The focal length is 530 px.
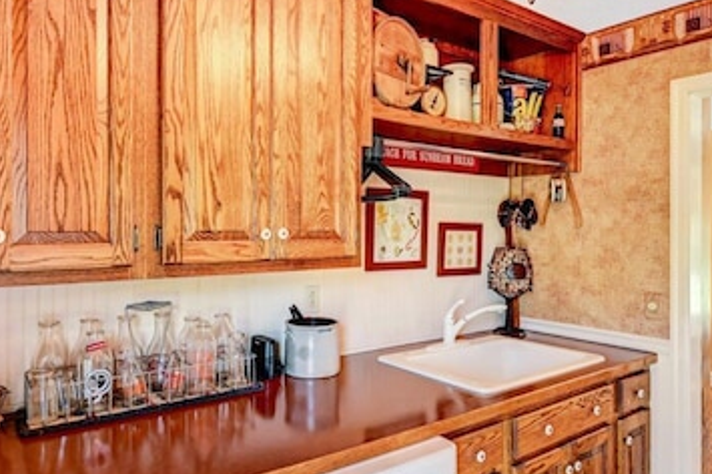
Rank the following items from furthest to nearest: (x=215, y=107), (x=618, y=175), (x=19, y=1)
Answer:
(x=618, y=175) → (x=215, y=107) → (x=19, y=1)

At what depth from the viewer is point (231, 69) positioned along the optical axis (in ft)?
4.64

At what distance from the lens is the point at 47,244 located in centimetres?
116

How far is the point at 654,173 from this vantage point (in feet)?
7.30

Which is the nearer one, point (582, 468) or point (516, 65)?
point (582, 468)

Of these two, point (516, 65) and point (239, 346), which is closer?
point (239, 346)

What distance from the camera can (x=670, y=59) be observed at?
220 cm

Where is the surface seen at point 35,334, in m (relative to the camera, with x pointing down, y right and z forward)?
(0.27, -0.90, 1.44)

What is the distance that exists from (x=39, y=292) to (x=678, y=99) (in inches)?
94.7

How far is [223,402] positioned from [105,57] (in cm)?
99

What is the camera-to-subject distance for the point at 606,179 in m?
2.38

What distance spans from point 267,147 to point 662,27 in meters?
1.79

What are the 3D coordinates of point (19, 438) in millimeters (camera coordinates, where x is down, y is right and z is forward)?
(486, -815, 1243)

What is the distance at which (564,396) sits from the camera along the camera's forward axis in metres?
1.81

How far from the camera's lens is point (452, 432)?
1.46 metres

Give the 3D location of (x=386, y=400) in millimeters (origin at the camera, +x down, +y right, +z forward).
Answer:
(488, 87, 1574)

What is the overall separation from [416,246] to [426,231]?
0.09 metres

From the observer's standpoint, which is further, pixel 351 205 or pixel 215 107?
pixel 351 205

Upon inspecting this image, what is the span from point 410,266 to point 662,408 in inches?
46.6

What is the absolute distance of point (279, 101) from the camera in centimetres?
151

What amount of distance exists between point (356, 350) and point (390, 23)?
1.25m

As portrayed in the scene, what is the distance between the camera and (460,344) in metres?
2.28

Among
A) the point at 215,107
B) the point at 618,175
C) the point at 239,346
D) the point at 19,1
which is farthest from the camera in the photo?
the point at 618,175
